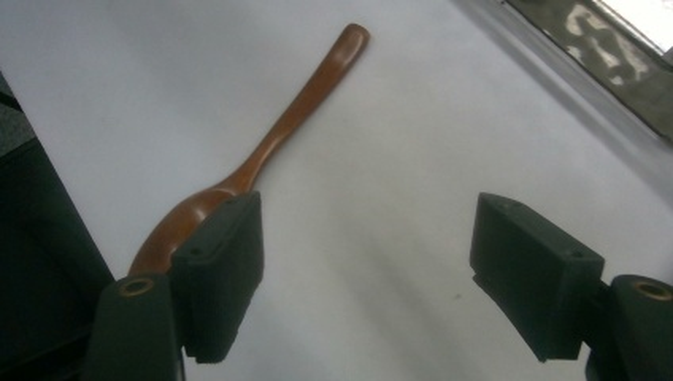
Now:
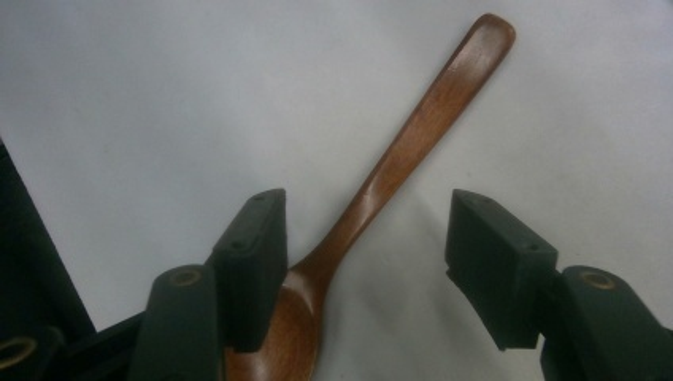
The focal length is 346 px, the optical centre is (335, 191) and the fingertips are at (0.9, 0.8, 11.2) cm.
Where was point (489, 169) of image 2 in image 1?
[359, 116]
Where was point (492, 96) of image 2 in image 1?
[359, 73]
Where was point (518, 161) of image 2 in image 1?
[376, 110]
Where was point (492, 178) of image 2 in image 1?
[361, 122]
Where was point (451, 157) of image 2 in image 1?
[332, 111]
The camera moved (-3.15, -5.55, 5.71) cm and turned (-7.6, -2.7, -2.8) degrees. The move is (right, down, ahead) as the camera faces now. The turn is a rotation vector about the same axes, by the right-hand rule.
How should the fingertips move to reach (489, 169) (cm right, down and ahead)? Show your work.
Same point in image 1: (359, 116)
Lens distortion: small
With the camera's turn undone = (359, 116) rotated by (7.6, 2.7, 2.8) degrees = (382, 67)
Shift in x = 382 - 489 = -107 px
Pixels from centre = 382 - 335 = 47 px
Depth = (focal length * move right - pixels from centre * move ahead) / shift = (346 * (-3.15) - 47 * 5.71) / (-107) = (-1089.9 - 268.37) / (-107) = -1358.27 / (-107) = 12.7 cm
Right of the camera = (x - centre x) * depth / focal length = (489 - 335) * 12.7 / 346 = 5.7 cm
Down from the camera = (y - centre y) * depth / focal length = (169 - 191) * 12.7 / 346 = -0.8 cm
Offset = (right, down, depth) - fingertips = (5.7, -0.8, 12.7) - (0.9, 0.8, 11.2) = (4.8, -1.6, 1.5) cm
Is that point where the fingertips would close? no
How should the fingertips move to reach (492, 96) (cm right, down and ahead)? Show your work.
Same point in image 1: (359, 73)
Lens distortion: small
With the camera's turn undone = (359, 73) rotated by (7.6, 2.7, 2.8) degrees = (385, 20)
Shift in x = 385 - 492 = -107 px
Pixels from centre = 385 - 335 = 50 px
Depth = (focal length * move right - pixels from centre * move ahead) / shift = (346 * (-3.15) - 50 * 5.71) / (-107) = (-1089.9 - 285.5) / (-107) = -1375.4 / (-107) = 12.9 cm
Right of the camera = (x - centre x) * depth / focal length = (492 - 335) * 12.9 / 346 = 5.9 cm
Down from the camera = (y - centre y) * depth / focal length = (96 - 191) * 12.9 / 346 = -3.5 cm
Offset = (right, down, depth) - fingertips = (5.9, -3.5, 12.9) - (0.9, 0.8, 11.2) = (5.0, -4.3, 1.7) cm
Is that point where the fingertips would close? no
